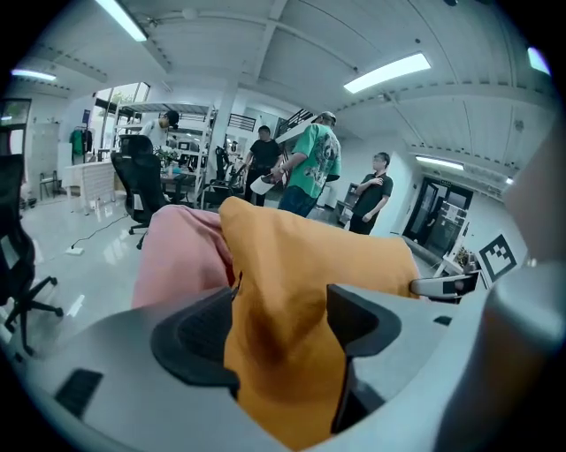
[request] Depth reading at the point at (328,187) (metres)?
[reply] 4.34 m.
[request] Depth reading at the point at (366,210) (metres)?
[reply] 1.46 m.
[request] Depth reading at the point at (397,201) (metres)?
[reply] 3.22 m.
[request] Depth reading at the point at (294,159) (metres)?
[reply] 1.01 m.
[request] Depth reading at the point at (338,223) (metres)?
[reply] 3.80 m.
[request] Depth reading at the point at (207,223) (metres)?
[reply] 0.20 m.
